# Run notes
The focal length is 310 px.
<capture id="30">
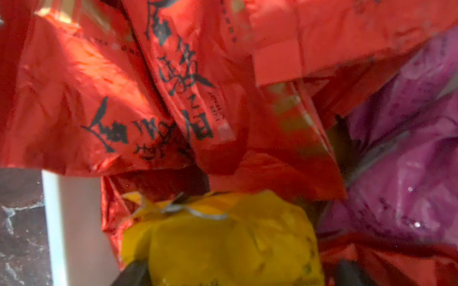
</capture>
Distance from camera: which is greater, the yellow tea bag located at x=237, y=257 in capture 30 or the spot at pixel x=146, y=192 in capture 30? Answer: The spot at pixel x=146, y=192 in capture 30
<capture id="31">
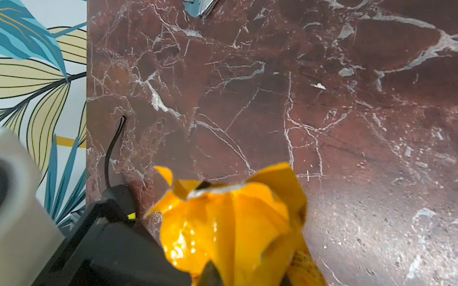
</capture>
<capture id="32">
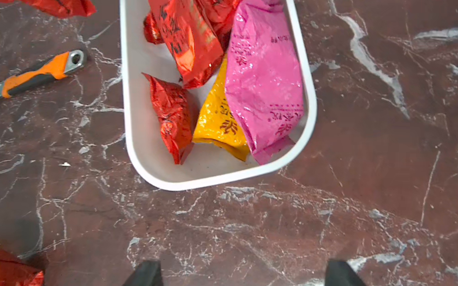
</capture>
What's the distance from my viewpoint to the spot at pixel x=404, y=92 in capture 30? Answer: 98 mm
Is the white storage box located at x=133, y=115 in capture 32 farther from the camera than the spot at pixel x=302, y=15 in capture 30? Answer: Yes
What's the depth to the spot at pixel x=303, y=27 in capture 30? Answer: 73 mm
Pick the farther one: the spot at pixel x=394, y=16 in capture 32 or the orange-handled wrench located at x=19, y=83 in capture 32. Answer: The orange-handled wrench located at x=19, y=83 in capture 32
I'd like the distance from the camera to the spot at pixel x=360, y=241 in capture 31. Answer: 270 mm
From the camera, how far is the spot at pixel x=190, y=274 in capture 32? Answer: 308 mm
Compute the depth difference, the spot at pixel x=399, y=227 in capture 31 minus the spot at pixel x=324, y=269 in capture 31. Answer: -52 mm
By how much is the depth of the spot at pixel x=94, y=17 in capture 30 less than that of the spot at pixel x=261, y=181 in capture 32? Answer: 202 mm
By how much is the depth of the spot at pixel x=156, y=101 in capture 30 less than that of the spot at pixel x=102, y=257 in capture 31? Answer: 36 mm
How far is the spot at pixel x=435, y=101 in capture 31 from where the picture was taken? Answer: 214 mm
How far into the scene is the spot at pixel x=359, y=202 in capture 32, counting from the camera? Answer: 274 mm
